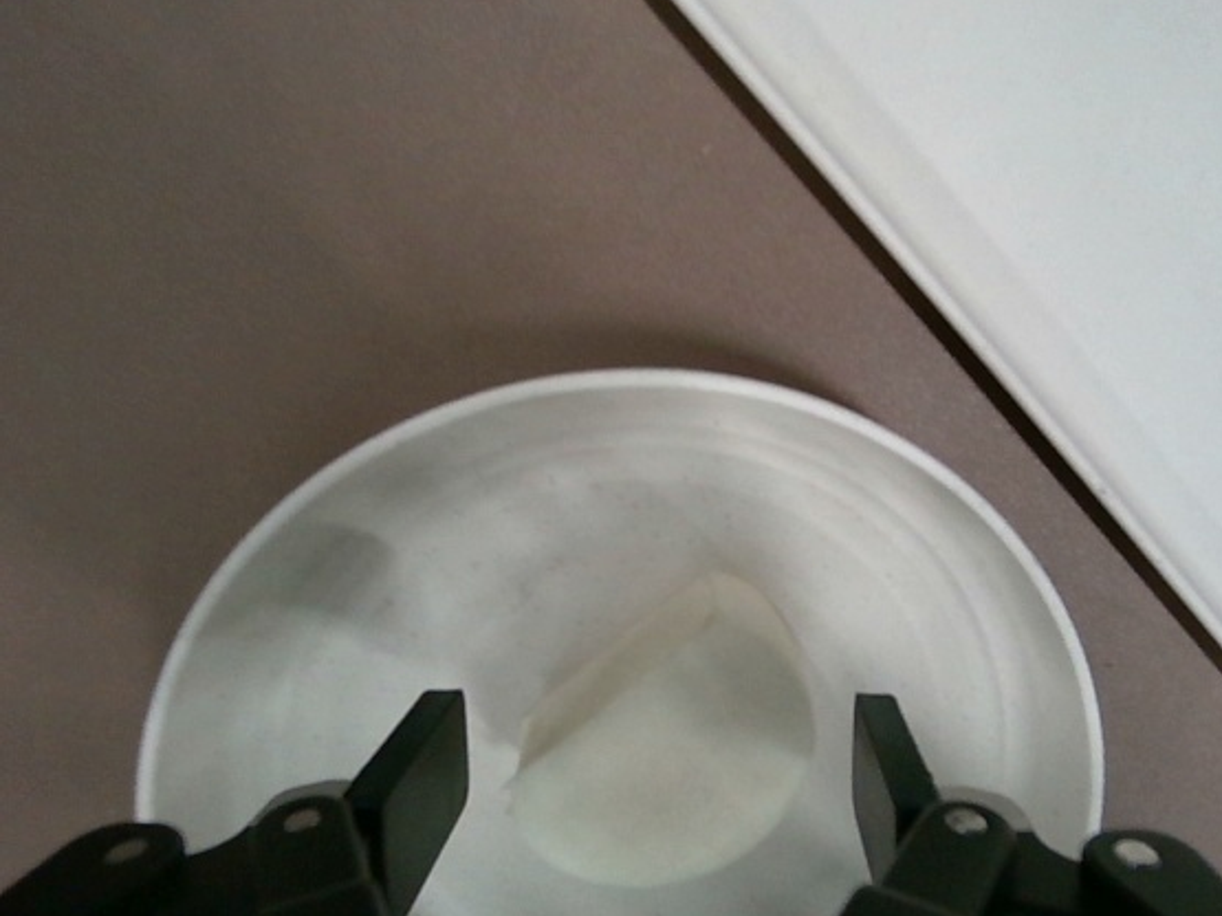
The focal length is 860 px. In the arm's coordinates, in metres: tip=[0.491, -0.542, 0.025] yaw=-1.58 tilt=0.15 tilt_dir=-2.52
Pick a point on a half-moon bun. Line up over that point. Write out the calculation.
Half-moon bun: at (661, 762)
Spot straight below the gripper: (654, 689)
Error right in the picture ≈ 0.001 m
Error up in the picture ≈ -0.019 m
Picture right, in the arm's axes = (cos(yaw), sin(yaw)) = (cos(-1.58), sin(-1.58)) = (-0.009, -1.000)
Picture up, in the arm's axes = (-sin(yaw), cos(yaw)) = (1.000, -0.009)
Move = error right * picture right + error up * picture up = 0.001 * (-0.009, -1.000) + (-0.019) * (1.000, -0.009) = (-0.019, -0.001) m
Goal = tip + move = (0.491, -0.542) + (-0.019, -0.001) = (0.472, -0.543) m
Length of the move = sqrt((-0.019)^2 + (-0.001)^2) = 0.019 m
Lined up already (within 0.02 m)? 0.019 < 0.02, so yes
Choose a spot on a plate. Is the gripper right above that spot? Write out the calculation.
Plate: at (285, 536)
Spot straight below the gripper: (654, 689)
Error right in the picture ≈ -0.066 m
Error up in the picture ≈ 0.045 m
Picture right, in the arm's axes = (cos(yaw), sin(yaw)) = (cos(-1.58), sin(-1.58)) = (-0.009, -1.000)
Picture up, in the arm's axes = (-sin(yaw), cos(yaw)) = (1.000, -0.009)
Move = error right * picture right + error up * picture up = -0.066 * (-0.009, -1.000) + 0.045 * (1.000, -0.009) = (0.046, 0.066) m
Goal = tip + move = (0.491, -0.542) + (0.046, 0.066) = (0.537, -0.476) m
Length of the move = sqrt(0.046^2 + 0.066^2) = 0.080 m
Lined up (within 0.02 m)? 0.080 >= 0.02, so no
